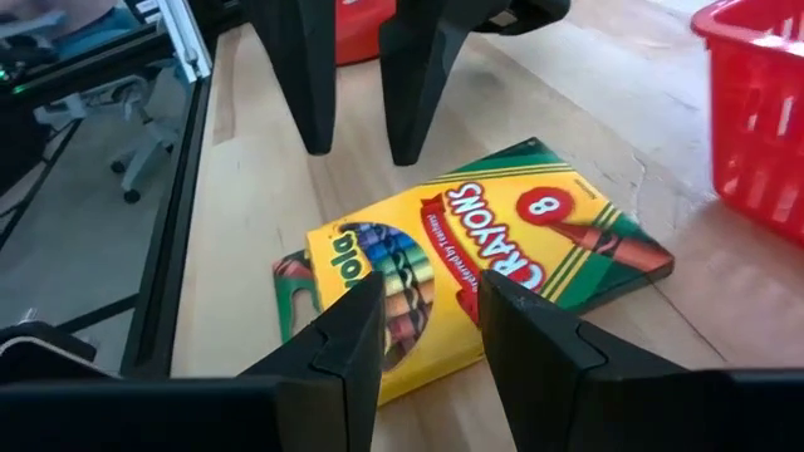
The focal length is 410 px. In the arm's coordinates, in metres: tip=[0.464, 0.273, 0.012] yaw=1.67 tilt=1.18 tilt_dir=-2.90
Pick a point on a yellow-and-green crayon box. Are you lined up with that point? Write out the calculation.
Yellow-and-green crayon box: pixel (511, 217)
Where the gripper would land if lowered straight down: (449, 316)
Error right in the picture: about 0.023 m
Error up in the picture: about 0.034 m
Picture right, in the arm's axes = (cos(yaw), sin(yaw)) = (cos(1.67), sin(1.67)) = (-0.099, 0.995)
Picture up, in the arm's axes = (-sin(yaw), cos(yaw)) = (-0.995, -0.099)
Move = error right * picture right + error up * picture up = 0.023 * (-0.099, 0.995) + 0.034 * (-0.995, -0.099) = (-0.036, 0.020) m
Goal = tip + move = (0.464, 0.273) + (-0.036, 0.020) = (0.428, 0.293) m
Length of the move = sqrt((-0.036)^2 + 0.020^2) = 0.041 m
Lined up (within 0.02 m)? 0.041 >= 0.02, so no
